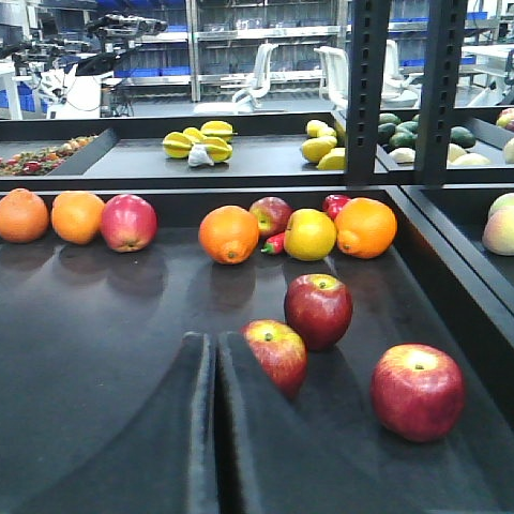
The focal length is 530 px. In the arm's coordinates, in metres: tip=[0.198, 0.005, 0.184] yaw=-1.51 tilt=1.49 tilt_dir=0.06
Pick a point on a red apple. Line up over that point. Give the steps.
Red apple: pixel (419, 384)
Spot straight below the gripper: below the image
Offset right in the image ~ 0.177 m
Offset up in the image ~ 0.253 m
Image right, in the arm's axes = (cos(yaw), sin(yaw)) = (cos(-1.51), sin(-1.51)) = (0.061, -0.998)
Image up, in the arm's axes = (-sin(yaw), cos(yaw)) = (0.998, 0.061)
Move = offset right * image right + offset up * image up = 0.177 * (0.061, -0.998) + 0.253 * (0.998, 0.061) = (0.263, -0.161) m
Target = tip + move = (0.198, 0.005) + (0.263, -0.161) = (0.461, -0.156) m
Length of the move = sqrt(0.263**2 + (-0.161)**2) = 0.308 m
Lined up already (within 0.02 m)? 0.308 >= 0.02, so no
